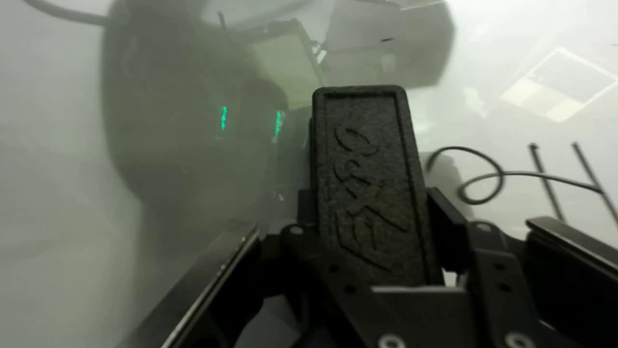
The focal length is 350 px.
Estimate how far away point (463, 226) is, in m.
0.123
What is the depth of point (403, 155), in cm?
16.6
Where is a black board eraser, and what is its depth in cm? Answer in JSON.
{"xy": [374, 188], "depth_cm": 15.4}
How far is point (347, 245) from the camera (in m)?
0.141
